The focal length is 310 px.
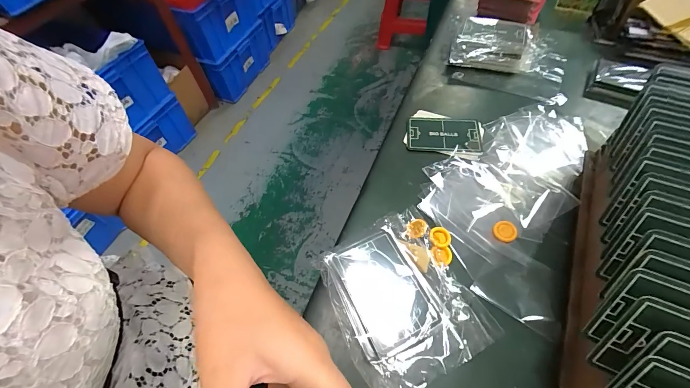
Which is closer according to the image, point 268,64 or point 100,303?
point 100,303

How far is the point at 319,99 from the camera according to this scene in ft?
5.150

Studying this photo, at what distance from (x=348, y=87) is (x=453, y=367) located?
1.552 meters

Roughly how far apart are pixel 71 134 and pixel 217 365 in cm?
16.8

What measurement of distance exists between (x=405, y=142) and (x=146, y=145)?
0.279 meters

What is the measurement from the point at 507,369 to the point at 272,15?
2.050 m

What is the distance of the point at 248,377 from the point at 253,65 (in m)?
1.729

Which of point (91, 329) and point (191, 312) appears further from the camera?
point (191, 312)

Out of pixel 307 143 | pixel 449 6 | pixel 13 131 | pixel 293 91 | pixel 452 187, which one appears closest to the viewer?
pixel 13 131

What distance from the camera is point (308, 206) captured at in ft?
3.938

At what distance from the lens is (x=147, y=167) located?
0.289 meters

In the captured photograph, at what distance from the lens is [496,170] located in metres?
0.324

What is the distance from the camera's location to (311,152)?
4.550ft

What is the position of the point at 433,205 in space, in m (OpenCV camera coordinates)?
(0.091, 0.012, 0.314)

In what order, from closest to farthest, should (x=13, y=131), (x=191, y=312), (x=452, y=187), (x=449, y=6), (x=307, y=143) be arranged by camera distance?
(x=13, y=131)
(x=452, y=187)
(x=191, y=312)
(x=449, y=6)
(x=307, y=143)

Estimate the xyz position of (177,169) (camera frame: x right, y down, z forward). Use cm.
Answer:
(-16.4, -2.4, 30.0)

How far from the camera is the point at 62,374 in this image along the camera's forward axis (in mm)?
180

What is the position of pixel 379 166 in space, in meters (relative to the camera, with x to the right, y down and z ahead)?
(0.039, -0.031, 0.352)

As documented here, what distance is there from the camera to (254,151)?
139.4 centimetres

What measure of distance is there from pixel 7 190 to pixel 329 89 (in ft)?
5.041

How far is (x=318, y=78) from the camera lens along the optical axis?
5.726 feet

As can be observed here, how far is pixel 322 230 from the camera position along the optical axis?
114.7cm
